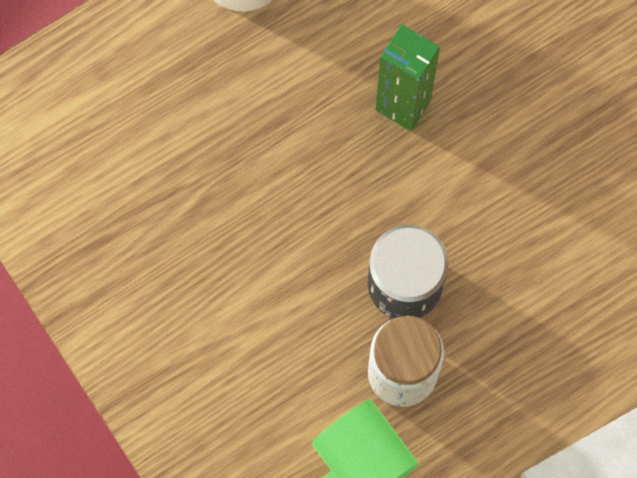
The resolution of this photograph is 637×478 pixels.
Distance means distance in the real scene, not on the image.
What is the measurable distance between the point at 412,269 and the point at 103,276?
1.047ft

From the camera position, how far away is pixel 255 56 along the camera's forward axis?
8.006 feet

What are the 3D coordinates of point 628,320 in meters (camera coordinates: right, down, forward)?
(0.303, 0.080, 2.385)

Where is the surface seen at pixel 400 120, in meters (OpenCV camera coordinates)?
(0.081, -0.117, 2.409)

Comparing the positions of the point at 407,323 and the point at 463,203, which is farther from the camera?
the point at 463,203

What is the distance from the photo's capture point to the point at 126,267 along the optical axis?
2.396 meters

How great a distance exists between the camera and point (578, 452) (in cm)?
232.6

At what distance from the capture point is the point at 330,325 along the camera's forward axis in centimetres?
238.5

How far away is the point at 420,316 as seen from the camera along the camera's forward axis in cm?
237.7

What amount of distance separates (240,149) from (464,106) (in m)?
0.228

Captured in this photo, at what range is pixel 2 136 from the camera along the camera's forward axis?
2.424 meters

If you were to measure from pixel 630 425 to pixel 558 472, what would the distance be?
0.082 m

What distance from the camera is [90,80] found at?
7.990ft

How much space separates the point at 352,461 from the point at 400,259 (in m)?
0.471

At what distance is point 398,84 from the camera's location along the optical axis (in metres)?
2.291
